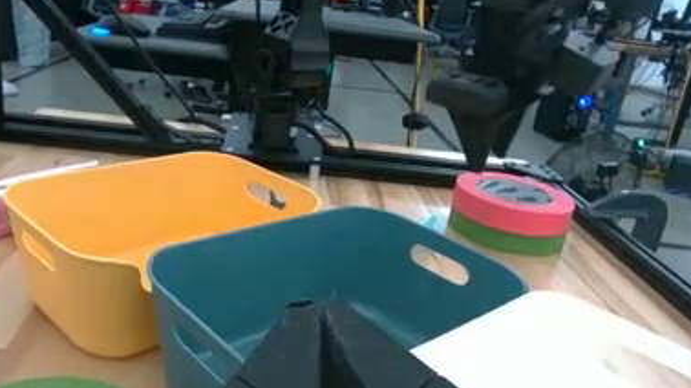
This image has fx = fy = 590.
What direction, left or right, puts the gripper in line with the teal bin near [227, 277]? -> Left.
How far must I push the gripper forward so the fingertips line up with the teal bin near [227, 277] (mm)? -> Roughly 245 mm.
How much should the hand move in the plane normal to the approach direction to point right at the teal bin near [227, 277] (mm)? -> 35 mm to the left / 110 mm down.
